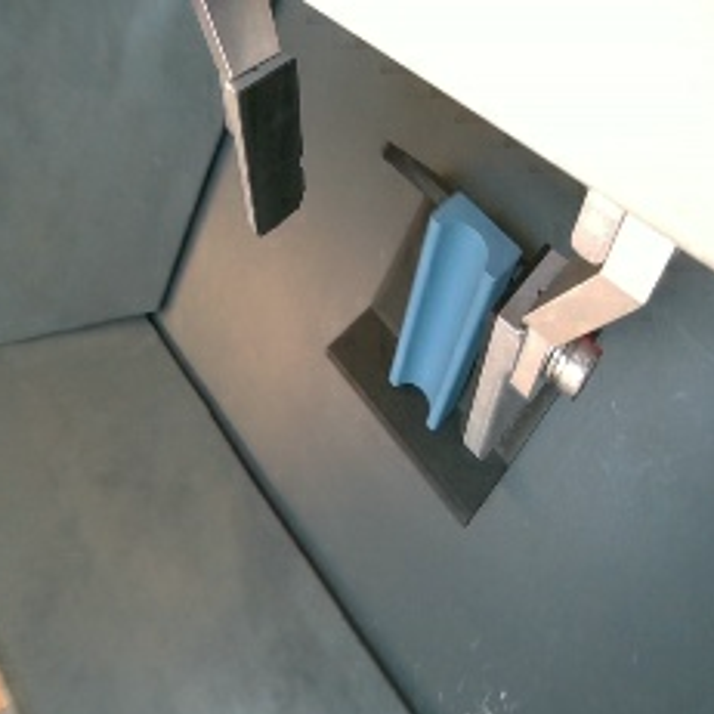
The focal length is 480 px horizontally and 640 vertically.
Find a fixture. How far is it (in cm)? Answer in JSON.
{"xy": [403, 378], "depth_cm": 29.8}
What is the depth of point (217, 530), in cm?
38.0
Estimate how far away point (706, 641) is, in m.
0.25
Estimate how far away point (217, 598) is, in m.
0.36
